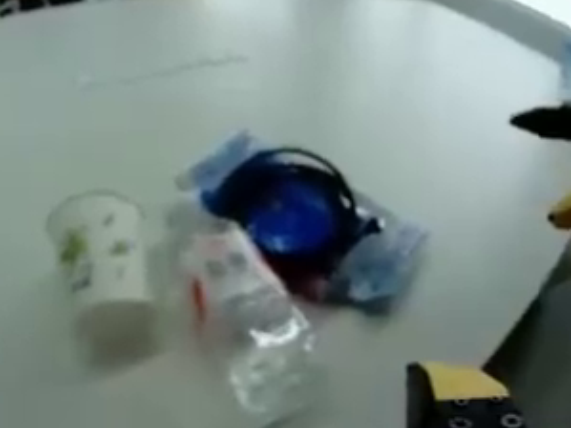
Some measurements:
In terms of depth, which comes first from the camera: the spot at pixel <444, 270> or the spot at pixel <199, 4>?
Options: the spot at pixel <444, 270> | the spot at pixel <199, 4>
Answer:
the spot at pixel <444, 270>
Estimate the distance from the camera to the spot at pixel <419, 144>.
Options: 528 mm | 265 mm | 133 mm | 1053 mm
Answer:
528 mm
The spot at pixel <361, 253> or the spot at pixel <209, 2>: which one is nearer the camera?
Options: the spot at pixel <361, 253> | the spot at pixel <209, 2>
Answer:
the spot at pixel <361, 253>
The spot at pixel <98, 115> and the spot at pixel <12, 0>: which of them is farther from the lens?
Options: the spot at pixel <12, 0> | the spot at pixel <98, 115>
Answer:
the spot at pixel <12, 0>
